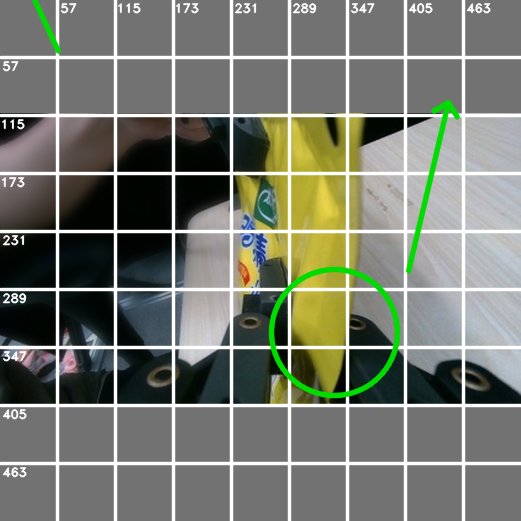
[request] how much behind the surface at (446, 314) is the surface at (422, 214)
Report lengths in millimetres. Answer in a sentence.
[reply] I'd say 77 mm.
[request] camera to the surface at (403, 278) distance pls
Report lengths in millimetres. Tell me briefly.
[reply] Somewhere near 243 mm.
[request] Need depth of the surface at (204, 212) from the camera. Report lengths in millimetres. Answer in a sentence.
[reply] The camera is 446 mm from the surface at (204, 212).
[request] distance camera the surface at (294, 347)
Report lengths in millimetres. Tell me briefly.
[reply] Maybe 77 mm.
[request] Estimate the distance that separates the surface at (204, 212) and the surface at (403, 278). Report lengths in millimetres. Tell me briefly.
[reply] Just about 317 mm.
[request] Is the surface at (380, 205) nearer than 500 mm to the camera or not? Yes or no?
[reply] yes
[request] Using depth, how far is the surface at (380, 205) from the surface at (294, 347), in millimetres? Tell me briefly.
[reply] Roughly 290 mm in a straight line.
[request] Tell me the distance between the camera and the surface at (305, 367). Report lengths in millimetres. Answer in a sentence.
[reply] I'd say 72 mm.
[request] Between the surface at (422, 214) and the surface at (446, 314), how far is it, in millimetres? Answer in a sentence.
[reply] My estimate is 124 mm.
